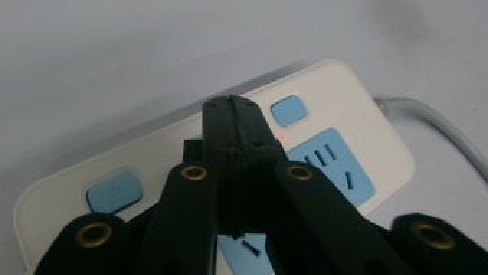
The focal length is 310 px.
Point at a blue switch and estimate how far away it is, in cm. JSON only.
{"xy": [288, 110], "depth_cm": 14.5}
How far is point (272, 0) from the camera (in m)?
0.216
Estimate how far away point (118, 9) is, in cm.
18.0
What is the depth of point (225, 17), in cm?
19.8
